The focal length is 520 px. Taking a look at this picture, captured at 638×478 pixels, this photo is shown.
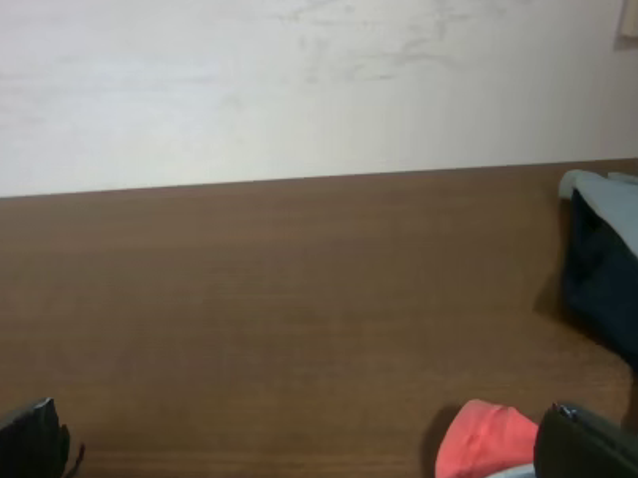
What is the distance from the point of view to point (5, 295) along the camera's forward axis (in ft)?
1.46

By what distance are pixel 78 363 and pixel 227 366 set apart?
11.1 cm

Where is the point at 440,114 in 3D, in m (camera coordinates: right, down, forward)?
(0.140, -0.144, 0.599)

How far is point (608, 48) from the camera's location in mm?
571

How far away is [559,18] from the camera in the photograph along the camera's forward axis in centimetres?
55.3

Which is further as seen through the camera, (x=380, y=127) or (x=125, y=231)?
(x=380, y=127)

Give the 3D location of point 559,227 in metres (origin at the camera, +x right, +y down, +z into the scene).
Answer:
(0.229, -0.011, 0.496)

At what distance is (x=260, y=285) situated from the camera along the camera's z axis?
43.7cm

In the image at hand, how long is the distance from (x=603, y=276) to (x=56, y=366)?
0.39m

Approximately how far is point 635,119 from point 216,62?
0.49 m

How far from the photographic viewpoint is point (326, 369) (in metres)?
0.35

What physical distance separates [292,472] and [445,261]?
0.788 feet

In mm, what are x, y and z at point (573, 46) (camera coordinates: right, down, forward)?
(278, -210, 568)

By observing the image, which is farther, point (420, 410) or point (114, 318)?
point (114, 318)

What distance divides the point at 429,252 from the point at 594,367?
0.556 feet

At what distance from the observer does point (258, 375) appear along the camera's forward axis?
1.130 ft

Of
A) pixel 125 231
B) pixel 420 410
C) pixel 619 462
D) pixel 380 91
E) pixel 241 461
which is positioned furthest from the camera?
pixel 380 91

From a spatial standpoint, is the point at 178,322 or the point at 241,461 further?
the point at 178,322

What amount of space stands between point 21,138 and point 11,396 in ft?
1.22

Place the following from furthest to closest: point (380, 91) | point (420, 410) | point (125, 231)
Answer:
point (380, 91) > point (125, 231) > point (420, 410)

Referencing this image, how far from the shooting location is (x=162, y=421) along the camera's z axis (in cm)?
31.4

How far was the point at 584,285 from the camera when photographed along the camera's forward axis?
0.36 meters

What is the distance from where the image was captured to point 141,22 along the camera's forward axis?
1.760ft
